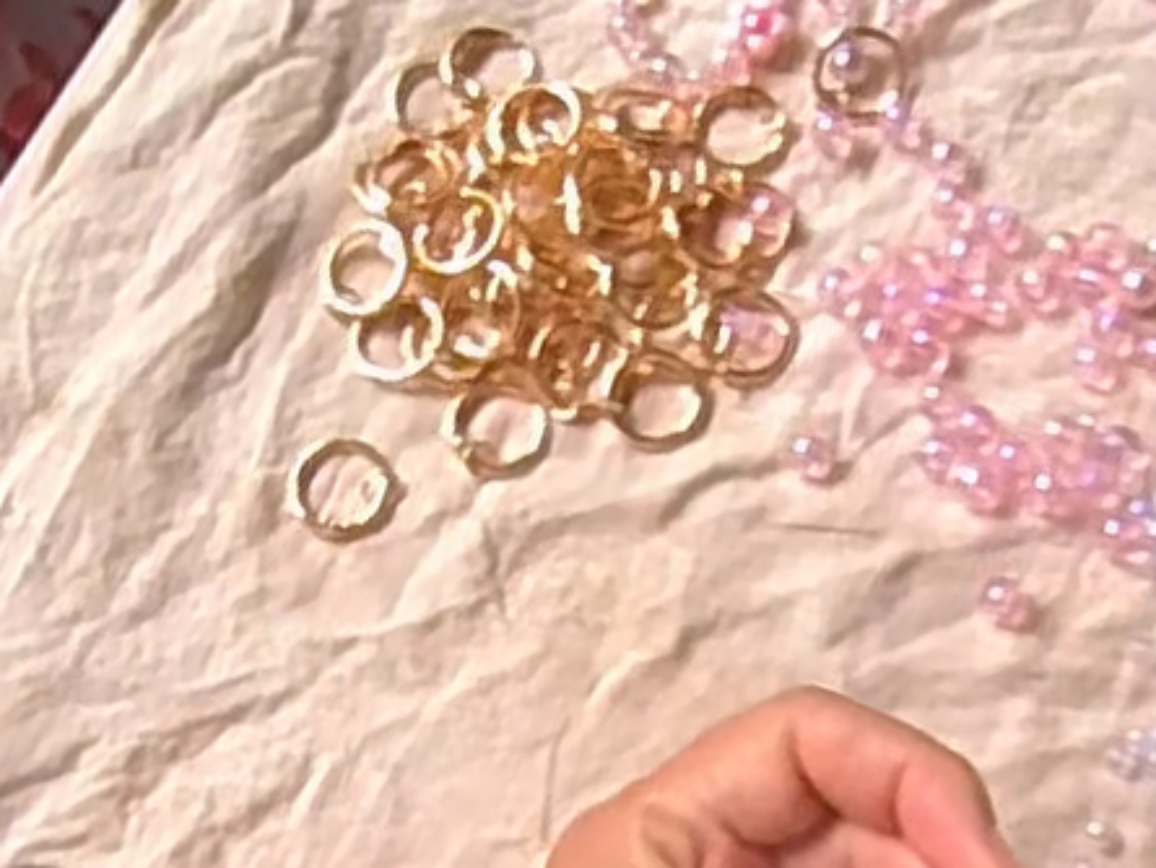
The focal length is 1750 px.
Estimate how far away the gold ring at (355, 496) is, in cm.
39.0
